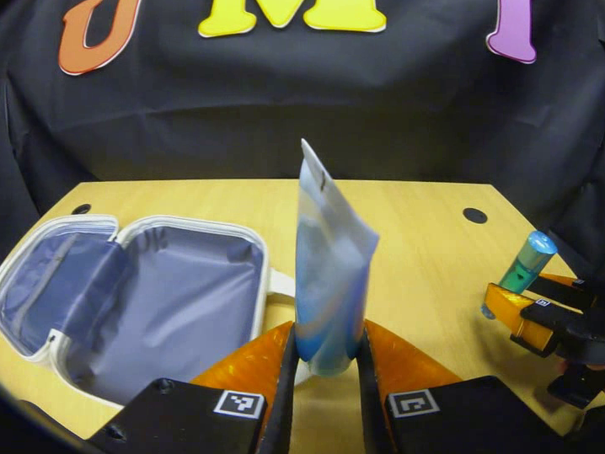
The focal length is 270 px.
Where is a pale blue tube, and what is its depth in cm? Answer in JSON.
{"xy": [330, 257], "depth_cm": 9.1}
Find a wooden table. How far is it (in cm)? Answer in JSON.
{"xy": [419, 240], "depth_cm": 42.3}
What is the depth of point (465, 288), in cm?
33.8
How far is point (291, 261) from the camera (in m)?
0.37
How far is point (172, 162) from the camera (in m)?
0.50
